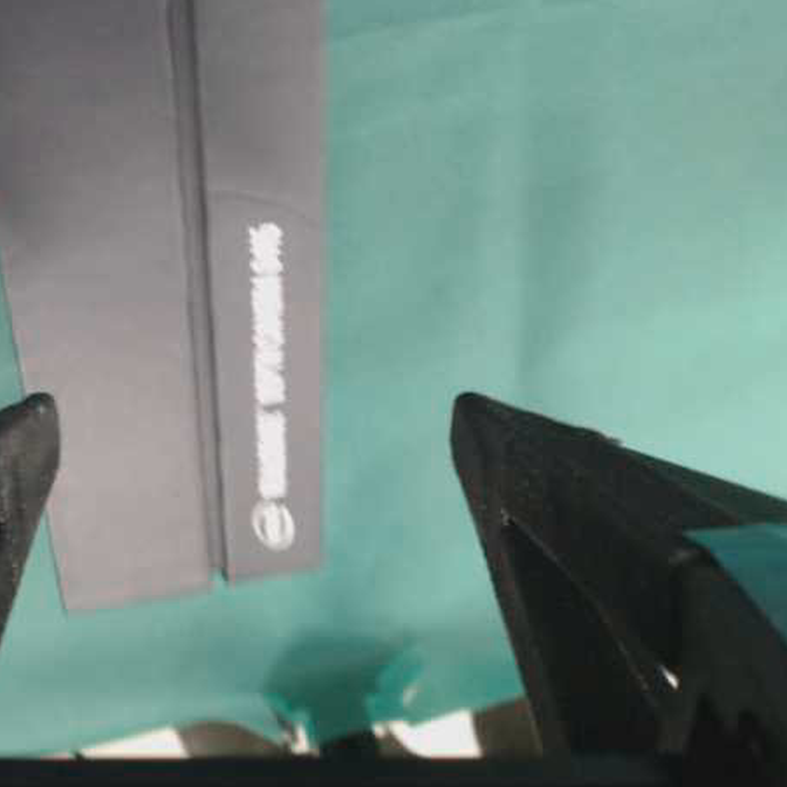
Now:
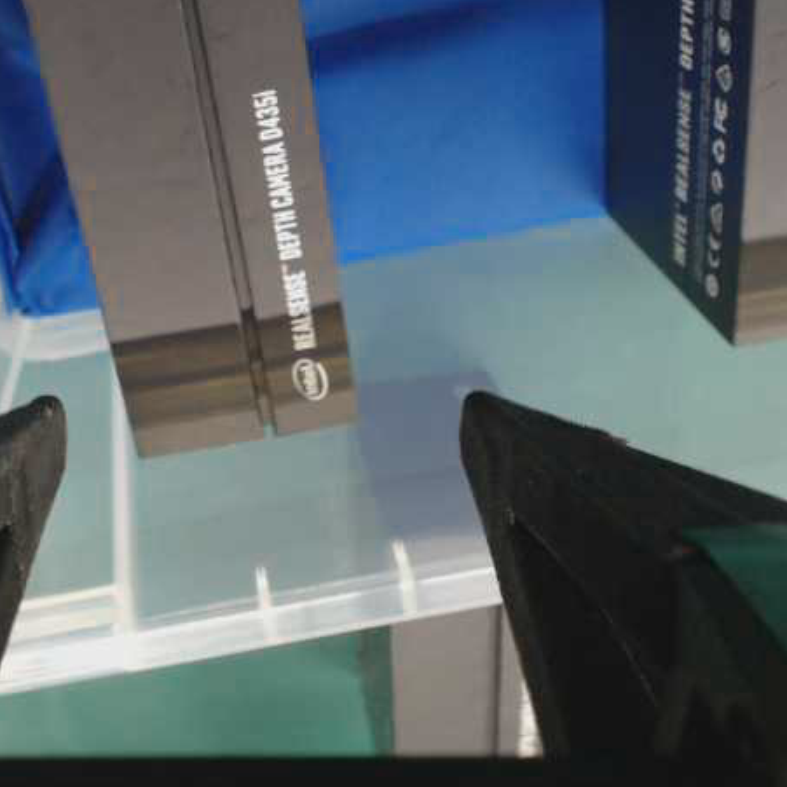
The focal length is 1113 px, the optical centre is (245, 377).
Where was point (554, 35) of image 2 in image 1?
out of view
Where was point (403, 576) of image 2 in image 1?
out of view
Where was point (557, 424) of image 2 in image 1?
on the gripper
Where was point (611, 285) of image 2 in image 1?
out of view
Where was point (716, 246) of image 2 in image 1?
out of view
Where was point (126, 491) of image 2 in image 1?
out of view
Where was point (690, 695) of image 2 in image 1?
on the gripper
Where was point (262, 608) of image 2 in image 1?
out of view
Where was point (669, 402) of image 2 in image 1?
out of view
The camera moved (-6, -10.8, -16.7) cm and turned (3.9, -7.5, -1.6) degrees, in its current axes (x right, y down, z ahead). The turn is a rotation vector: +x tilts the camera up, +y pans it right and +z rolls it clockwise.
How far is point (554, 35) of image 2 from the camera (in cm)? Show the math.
Match in image 1: out of view, so can't triangulate
Depth by eye ≈ 31.7 cm
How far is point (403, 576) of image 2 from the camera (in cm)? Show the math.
Match in image 1: out of view, so can't triangulate
Depth by eye ≈ 23.6 cm
